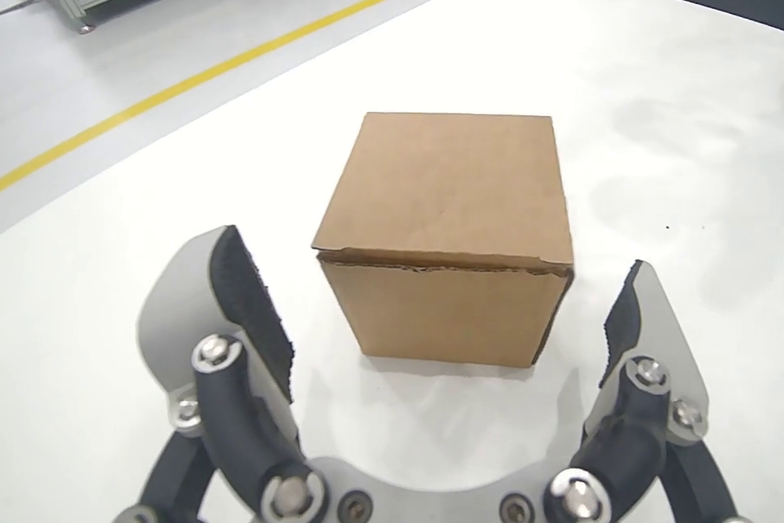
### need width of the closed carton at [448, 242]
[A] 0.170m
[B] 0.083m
B

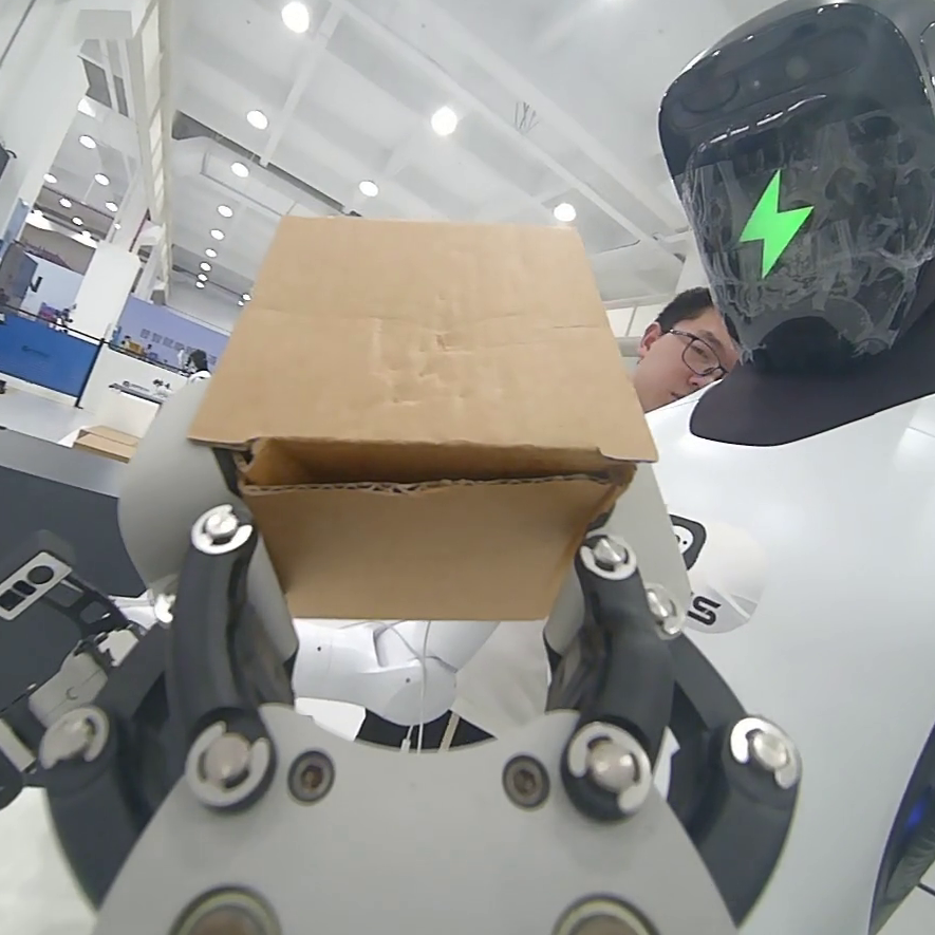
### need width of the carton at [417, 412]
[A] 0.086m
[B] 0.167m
A

